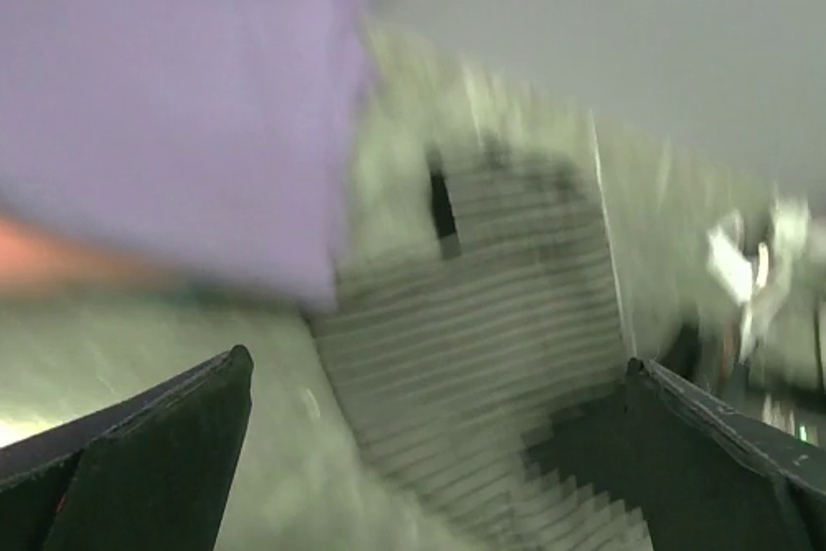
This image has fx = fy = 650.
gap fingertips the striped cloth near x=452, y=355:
27 centimeters
